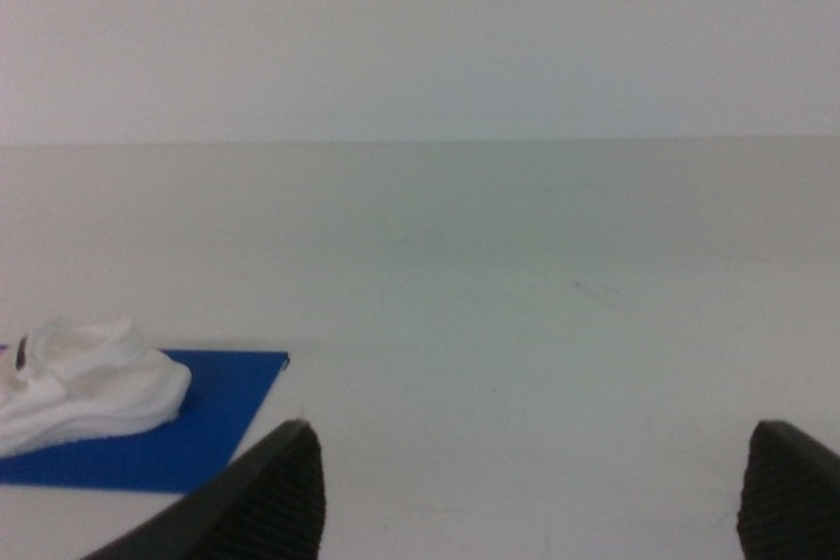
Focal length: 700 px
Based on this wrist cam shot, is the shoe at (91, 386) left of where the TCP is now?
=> Yep.
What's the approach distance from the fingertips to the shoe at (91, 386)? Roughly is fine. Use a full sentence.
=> For the fingertips to be even with the shoe at (91, 386), the arm must advance 21 cm.
